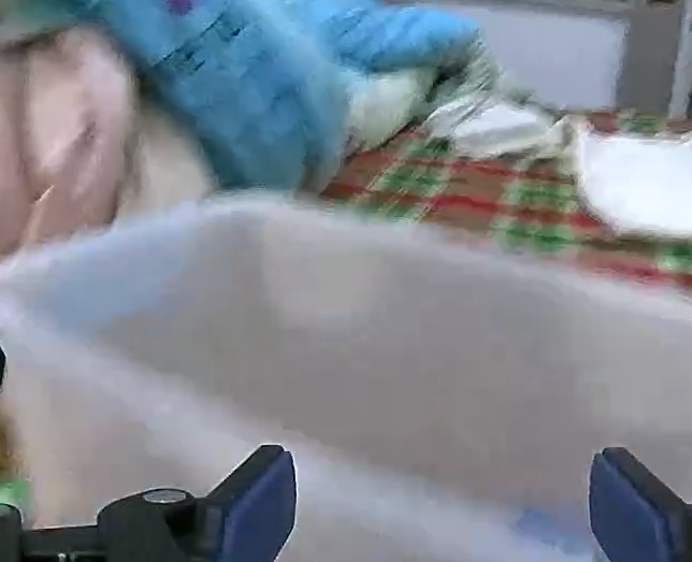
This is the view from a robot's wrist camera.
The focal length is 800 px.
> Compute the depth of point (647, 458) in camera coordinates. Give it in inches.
11.8 in.
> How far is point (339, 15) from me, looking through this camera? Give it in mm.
1157 mm.
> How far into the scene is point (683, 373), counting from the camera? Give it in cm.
28.3 cm.
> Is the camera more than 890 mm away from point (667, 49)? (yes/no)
Yes.
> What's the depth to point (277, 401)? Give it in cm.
40.8 cm.
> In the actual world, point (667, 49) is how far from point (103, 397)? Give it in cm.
196.5 cm.
